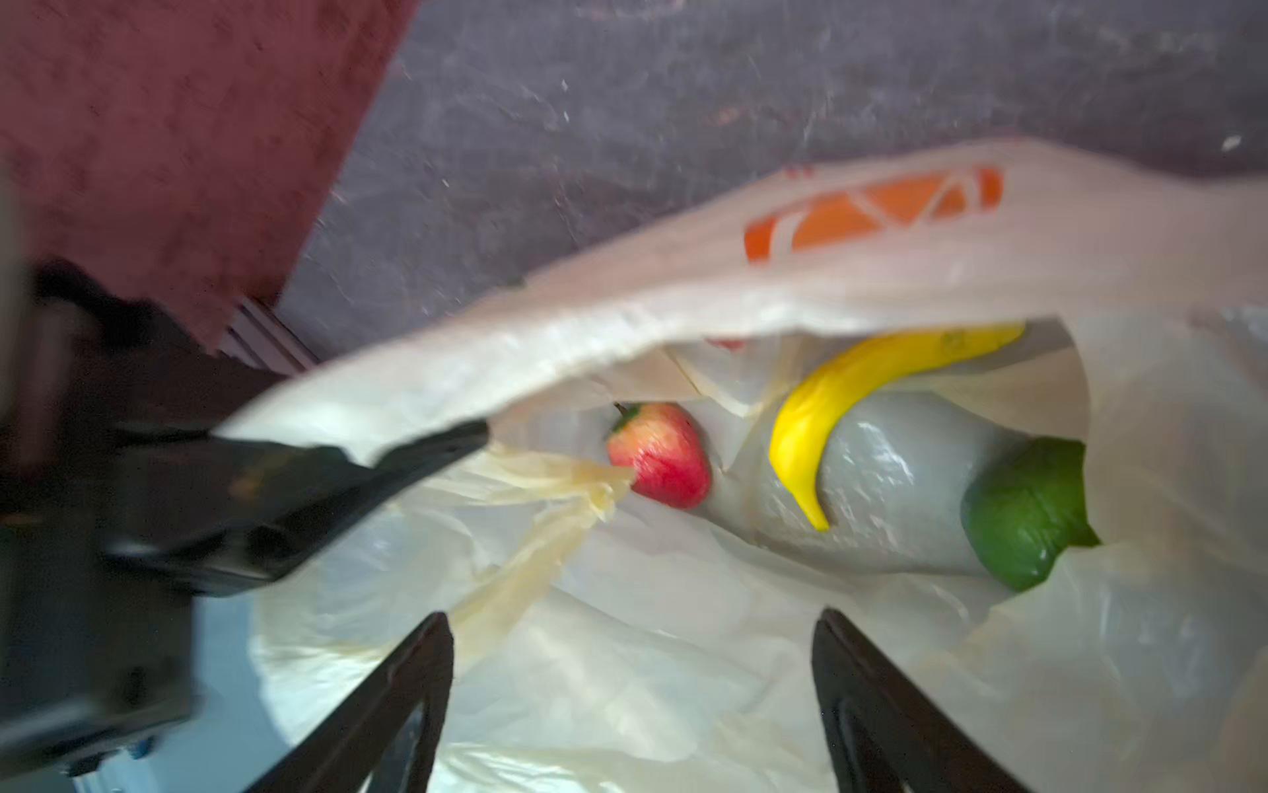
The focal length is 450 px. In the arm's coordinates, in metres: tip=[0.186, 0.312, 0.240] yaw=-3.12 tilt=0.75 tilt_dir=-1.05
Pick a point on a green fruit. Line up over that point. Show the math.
Green fruit: pixel (1029, 514)
Where the gripper would land: (758, 523)
Error right in the image ~ 0.129 m
Error up in the image ~ 0.013 m
Image right, in the arm's axes = (cos(yaw), sin(yaw)) = (cos(-3.12), sin(-3.12)) = (-1.000, -0.022)
Image up, in the arm's axes = (-sin(yaw), cos(yaw)) = (0.022, -1.000)
Move = error right * image right + error up * image up = 0.129 * (-1.000, -0.022) + 0.013 * (0.022, -1.000) = (-0.129, -0.016) m
Target = tip + move = (0.186, 0.312) + (-0.129, -0.016) = (0.057, 0.296) m
Length of the move = sqrt((-0.129)**2 + (-0.016)**2) = 0.130 m
Lined up before the move (within 0.02 m)? 0.130 >= 0.02, so no
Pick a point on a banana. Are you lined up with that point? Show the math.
Banana: pixel (823, 405)
Where the gripper would land: (758, 523)
Error right in the image ~ 0.043 m
Error up in the image ~ 0.067 m
Image right, in the arm's axes = (cos(yaw), sin(yaw)) = (cos(-3.12), sin(-3.12)) = (-1.000, -0.022)
Image up, in the arm's axes = (-sin(yaw), cos(yaw)) = (0.022, -1.000)
Move = error right * image right + error up * image up = 0.043 * (-1.000, -0.022) + 0.067 * (0.022, -1.000) = (-0.042, -0.068) m
Target = tip + move = (0.186, 0.312) + (-0.042, -0.068) = (0.144, 0.244) m
Length of the move = sqrt((-0.042)**2 + (-0.068)**2) = 0.080 m
Lined up (within 0.02 m)? 0.080 >= 0.02, so no
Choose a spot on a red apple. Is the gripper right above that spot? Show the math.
Red apple: pixel (659, 456)
Where the gripper would land: (758, 523)
Error right in the image ~ -0.053 m
Error up in the image ~ 0.040 m
Image right, in the arm's axes = (cos(yaw), sin(yaw)) = (cos(-3.12), sin(-3.12)) = (-1.000, -0.022)
Image up, in the arm's axes = (-sin(yaw), cos(yaw)) = (0.022, -1.000)
Move = error right * image right + error up * image up = -0.053 * (-1.000, -0.022) + 0.040 * (0.022, -1.000) = (0.054, -0.039) m
Target = tip + move = (0.186, 0.312) + (0.054, -0.039) = (0.240, 0.273) m
Length of the move = sqrt(0.054**2 + (-0.039)**2) = 0.067 m
Lined up (within 0.02 m)? 0.067 >= 0.02, so no
